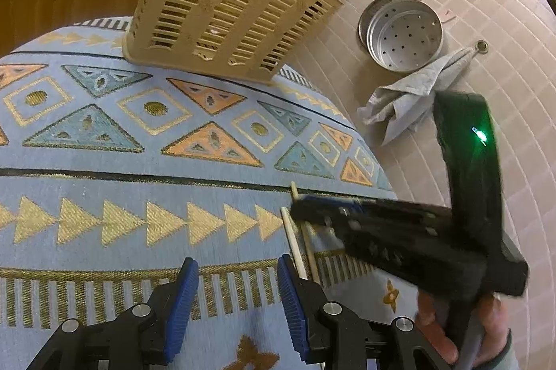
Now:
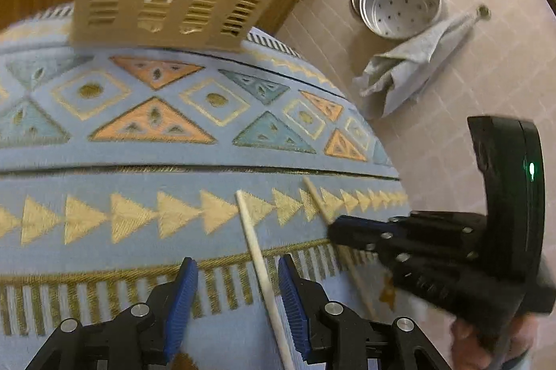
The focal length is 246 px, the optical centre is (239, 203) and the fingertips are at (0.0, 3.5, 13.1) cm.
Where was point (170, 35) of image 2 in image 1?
[218, 65]
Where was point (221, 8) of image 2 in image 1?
[264, 46]
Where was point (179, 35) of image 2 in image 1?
[226, 66]
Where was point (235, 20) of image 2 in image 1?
[273, 57]
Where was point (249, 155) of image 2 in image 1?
[287, 178]
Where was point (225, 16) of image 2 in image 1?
[266, 53]
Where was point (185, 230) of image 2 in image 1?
[246, 237]
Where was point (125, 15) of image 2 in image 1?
[183, 41]
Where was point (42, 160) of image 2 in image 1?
[120, 166]
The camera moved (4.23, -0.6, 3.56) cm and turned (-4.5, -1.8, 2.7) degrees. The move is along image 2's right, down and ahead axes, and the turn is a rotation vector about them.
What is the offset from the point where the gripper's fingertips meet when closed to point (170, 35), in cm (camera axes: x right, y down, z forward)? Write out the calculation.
In image 1: (218, 65)
Lens distortion: too large to triangulate
Estimated depth ≈ 18.3 cm
Right of the camera ≈ -6.4 cm
Down from the camera ≈ -15.6 cm
Offset = (right, down, depth) - fingertips = (-6.4, -15.6, 18.3) - (0.0, 3.5, 13.1) = (-6.4, -19.1, 5.2) cm
If I closed now, would that point be between the fingertips? no
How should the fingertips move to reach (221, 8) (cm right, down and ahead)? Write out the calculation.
In image 1: (264, 46)
Lens distortion: too large to triangulate
Estimated depth ≈ 17.4 cm
Right of the camera ≈ -1.7 cm
Down from the camera ≈ -18.1 cm
Offset = (right, down, depth) - fingertips = (-1.7, -18.1, 17.4) - (0.0, 3.5, 13.1) = (-1.7, -21.6, 4.3) cm
If I closed now, would that point be between the fingertips? no
